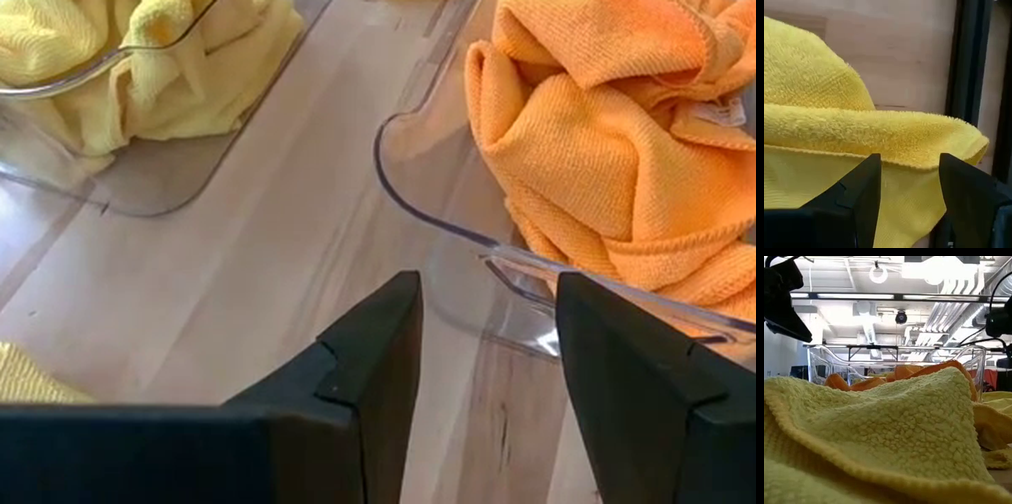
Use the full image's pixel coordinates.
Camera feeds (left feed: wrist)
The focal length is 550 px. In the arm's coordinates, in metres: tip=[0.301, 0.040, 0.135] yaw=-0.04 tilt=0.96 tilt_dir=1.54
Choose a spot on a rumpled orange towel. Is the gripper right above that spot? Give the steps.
Rumpled orange towel: at (628, 134)
Spot straight below the gripper: (476, 451)
Error right in the image ~ 0.068 m
Error up in the image ~ 0.114 m
Image right, in the arm's axes = (cos(yaw), sin(yaw)) = (cos(-0.04), sin(-0.04)) = (0.999, -0.040)
Image up, in the arm's axes = (-sin(yaw), cos(yaw)) = (0.040, 0.999)
Move = error right * image right + error up * image up = 0.068 * (0.999, -0.040) + 0.114 * (0.040, 0.999) = (0.072, 0.111) m
Target = tip + move = (0.301, 0.040) + (0.072, 0.111) = (0.373, 0.151) m
Length of the move = sqrt(0.072**2 + 0.111**2) = 0.132 m
Lined up (within 0.02 m)? 0.132 >= 0.02, so no
